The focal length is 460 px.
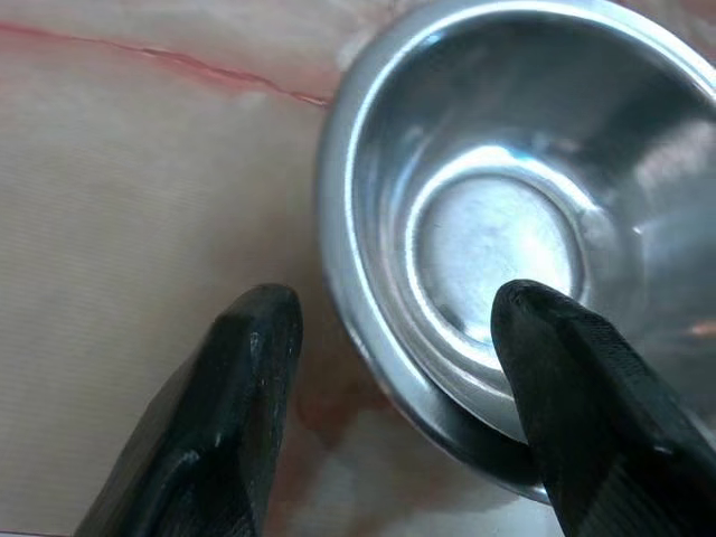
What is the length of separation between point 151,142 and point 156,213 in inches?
0.99

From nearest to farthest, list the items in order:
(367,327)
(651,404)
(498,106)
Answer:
1. (651,404)
2. (367,327)
3. (498,106)

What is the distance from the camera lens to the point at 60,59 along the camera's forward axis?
0.448 ft

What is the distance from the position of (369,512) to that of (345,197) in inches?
2.85

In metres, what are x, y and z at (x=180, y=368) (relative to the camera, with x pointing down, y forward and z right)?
(0.015, 0.067, -0.027)

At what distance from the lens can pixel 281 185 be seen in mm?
134

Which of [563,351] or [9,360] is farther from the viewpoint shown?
[9,360]

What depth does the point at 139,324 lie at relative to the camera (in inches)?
4.28

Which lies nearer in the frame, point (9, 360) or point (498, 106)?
point (9, 360)

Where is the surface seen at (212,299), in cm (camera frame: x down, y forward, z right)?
(0.8, 11.5, -3.8)

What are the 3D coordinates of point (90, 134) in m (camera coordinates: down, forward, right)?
(-0.038, 0.127, -0.077)

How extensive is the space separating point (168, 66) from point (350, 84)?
3.24 inches

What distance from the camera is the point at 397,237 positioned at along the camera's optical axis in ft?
0.42

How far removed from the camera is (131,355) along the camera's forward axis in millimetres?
106

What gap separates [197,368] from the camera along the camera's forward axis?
6.5 centimetres

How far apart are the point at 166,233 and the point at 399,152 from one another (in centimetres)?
6.6

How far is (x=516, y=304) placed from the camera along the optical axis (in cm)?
9.2

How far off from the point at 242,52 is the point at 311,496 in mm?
144

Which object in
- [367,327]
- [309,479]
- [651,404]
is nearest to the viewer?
[651,404]

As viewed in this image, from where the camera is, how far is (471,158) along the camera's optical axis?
140 millimetres

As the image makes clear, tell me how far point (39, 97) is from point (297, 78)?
7.8 cm

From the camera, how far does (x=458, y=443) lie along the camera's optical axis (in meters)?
0.08

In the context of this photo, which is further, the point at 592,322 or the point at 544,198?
the point at 544,198
